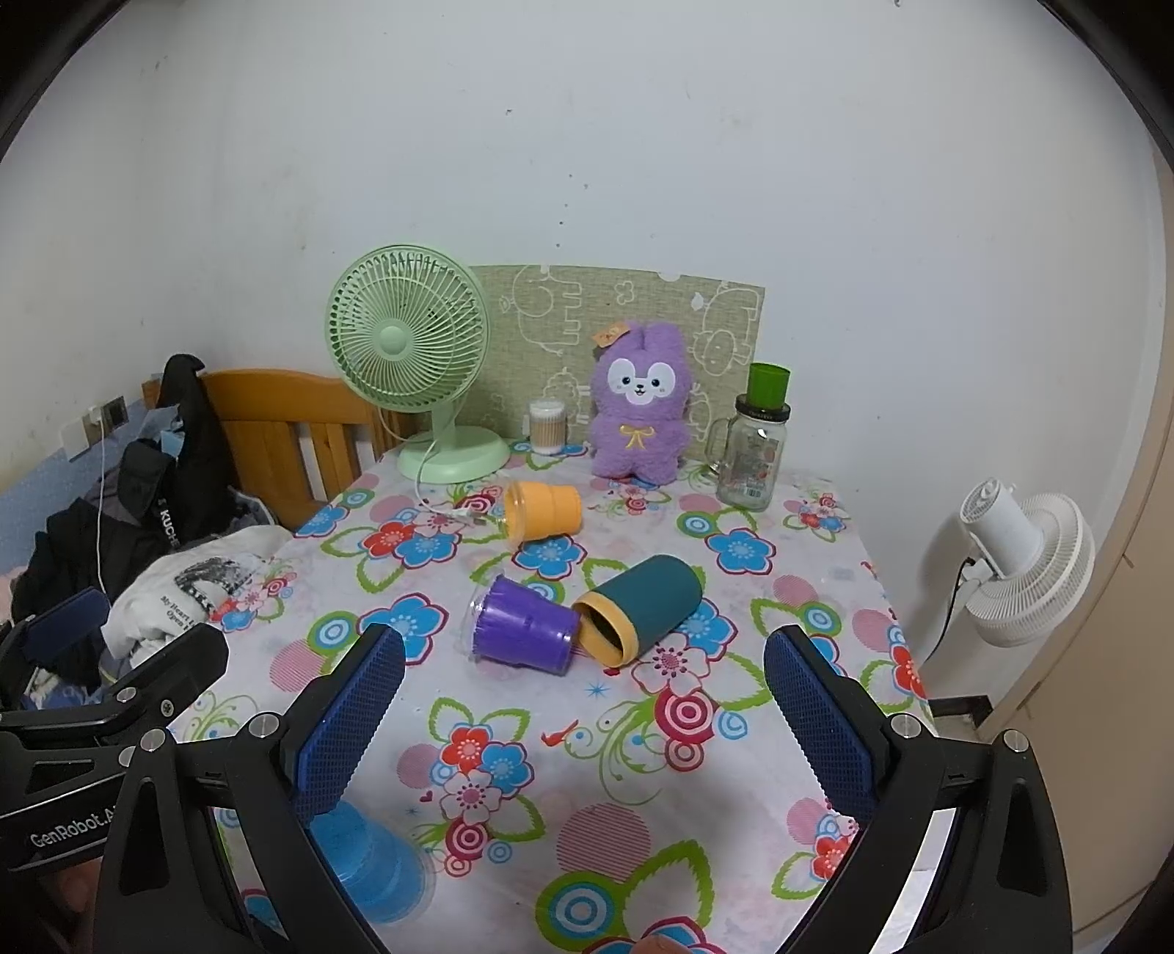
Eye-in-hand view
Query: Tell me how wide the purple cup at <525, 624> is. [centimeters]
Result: 7.5 cm
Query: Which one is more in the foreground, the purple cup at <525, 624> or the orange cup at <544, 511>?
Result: the purple cup
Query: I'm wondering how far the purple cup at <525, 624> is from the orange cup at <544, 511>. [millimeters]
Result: 167 mm
